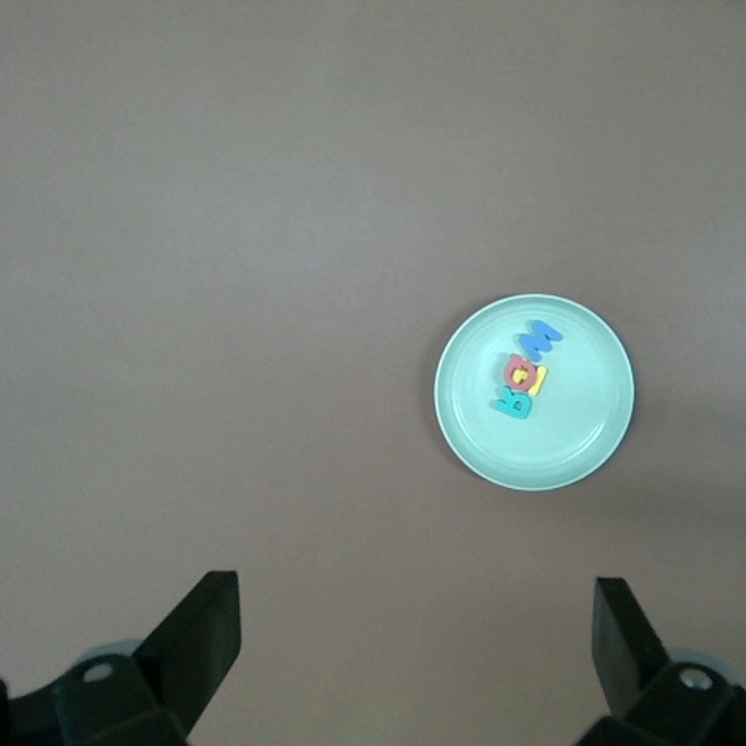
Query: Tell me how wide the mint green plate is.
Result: I'd say 0.198 m.
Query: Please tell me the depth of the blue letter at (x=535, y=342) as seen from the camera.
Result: Looks like 0.615 m.
